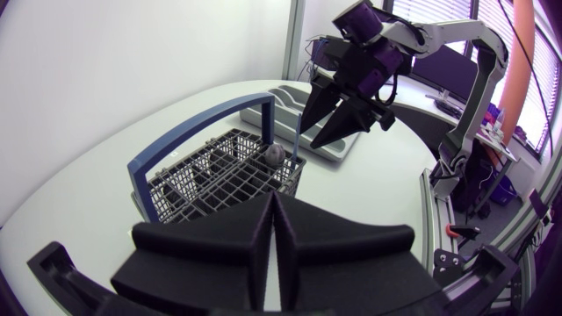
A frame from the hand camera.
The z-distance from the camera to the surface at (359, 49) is 21.4 cm.
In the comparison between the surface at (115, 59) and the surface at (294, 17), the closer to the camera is the surface at (115, 59).
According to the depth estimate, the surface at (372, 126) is 68.4 cm from the camera.
